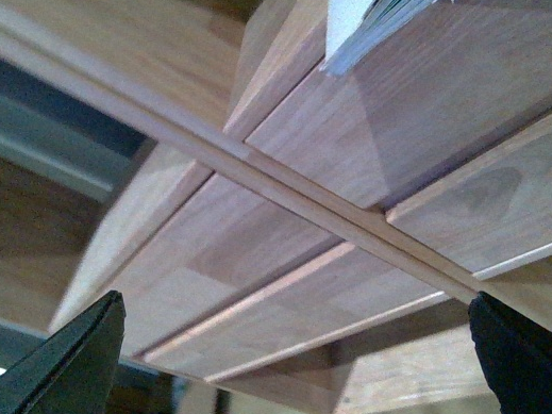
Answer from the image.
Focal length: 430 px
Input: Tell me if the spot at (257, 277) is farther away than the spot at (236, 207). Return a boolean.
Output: true
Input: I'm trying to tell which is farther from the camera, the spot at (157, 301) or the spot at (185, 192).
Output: the spot at (157, 301)
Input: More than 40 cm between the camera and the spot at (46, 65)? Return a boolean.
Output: false
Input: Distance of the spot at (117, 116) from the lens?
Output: roughly 31.0 cm
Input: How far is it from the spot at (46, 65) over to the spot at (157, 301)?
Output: roughly 37.3 cm
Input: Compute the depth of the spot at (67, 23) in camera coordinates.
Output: roughly 27.9 cm
